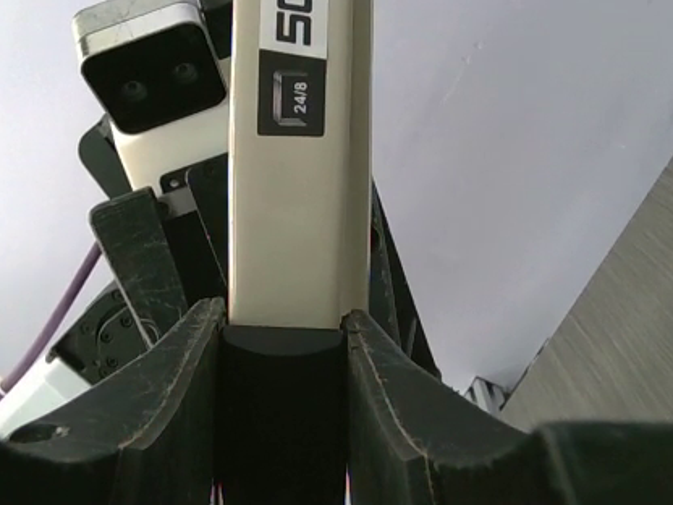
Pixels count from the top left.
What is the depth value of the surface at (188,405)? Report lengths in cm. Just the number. 9.0
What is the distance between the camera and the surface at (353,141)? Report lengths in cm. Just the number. 12.5
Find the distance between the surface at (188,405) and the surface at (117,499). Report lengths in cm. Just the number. 3.5
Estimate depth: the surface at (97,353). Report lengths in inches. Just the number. 11.7
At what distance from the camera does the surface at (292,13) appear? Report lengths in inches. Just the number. 4.8
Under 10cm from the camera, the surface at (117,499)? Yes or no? Yes
